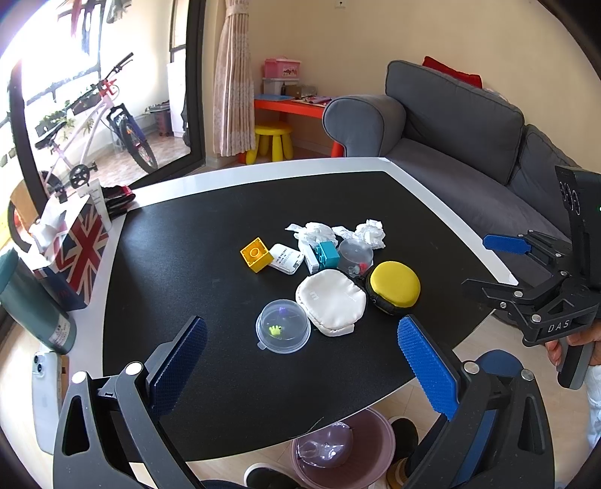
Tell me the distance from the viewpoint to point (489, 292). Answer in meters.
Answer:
0.123 meters
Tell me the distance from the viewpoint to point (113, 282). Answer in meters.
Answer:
0.258 meters
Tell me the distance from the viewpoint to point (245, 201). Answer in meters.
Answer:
0.417 meters
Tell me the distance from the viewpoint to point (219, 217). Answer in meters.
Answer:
0.380 meters
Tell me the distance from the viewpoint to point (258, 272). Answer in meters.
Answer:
0.305 meters
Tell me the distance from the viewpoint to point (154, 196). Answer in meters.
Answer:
0.415 meters
